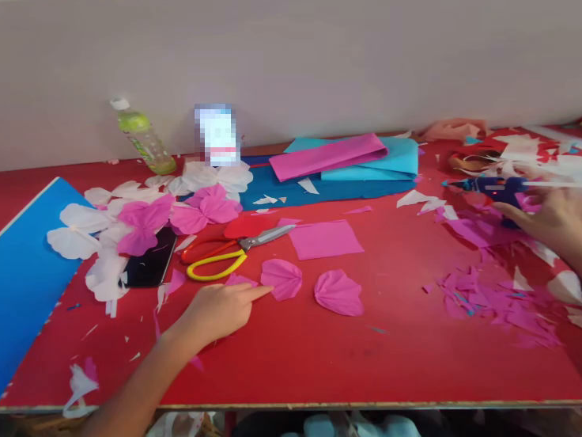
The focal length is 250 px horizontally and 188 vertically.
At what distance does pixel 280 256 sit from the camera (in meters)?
0.408

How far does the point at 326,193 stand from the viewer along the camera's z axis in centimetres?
51.6

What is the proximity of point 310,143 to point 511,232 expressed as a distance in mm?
441

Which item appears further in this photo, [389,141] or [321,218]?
[389,141]

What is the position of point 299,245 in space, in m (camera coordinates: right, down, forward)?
(0.014, 0.059, 0.423)

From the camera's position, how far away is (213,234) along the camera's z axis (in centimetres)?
44.2

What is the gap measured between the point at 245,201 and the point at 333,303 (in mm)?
299

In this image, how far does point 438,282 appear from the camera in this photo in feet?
1.247

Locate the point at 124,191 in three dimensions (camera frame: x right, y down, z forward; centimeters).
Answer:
(-38.3, -8.3, 53.3)

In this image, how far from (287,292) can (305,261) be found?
0.224ft

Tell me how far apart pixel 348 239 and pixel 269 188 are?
21.5 cm

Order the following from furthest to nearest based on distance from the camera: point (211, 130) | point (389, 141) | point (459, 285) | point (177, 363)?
1. point (389, 141)
2. point (211, 130)
3. point (459, 285)
4. point (177, 363)

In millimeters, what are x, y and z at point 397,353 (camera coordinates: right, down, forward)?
(127, 214, 313)

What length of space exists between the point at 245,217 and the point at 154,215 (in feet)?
0.561

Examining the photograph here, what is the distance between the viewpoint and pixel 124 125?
472 millimetres

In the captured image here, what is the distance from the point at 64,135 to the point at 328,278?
0.760 m

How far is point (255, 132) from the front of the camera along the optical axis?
59.5cm

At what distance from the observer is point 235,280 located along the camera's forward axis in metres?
0.379

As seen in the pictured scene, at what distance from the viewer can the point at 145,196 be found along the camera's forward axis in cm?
50.4

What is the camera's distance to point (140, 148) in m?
0.517

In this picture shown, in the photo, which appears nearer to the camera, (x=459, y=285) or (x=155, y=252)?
(x=459, y=285)

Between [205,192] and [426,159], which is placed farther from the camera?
[426,159]

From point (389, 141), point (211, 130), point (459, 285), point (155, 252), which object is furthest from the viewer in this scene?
point (389, 141)
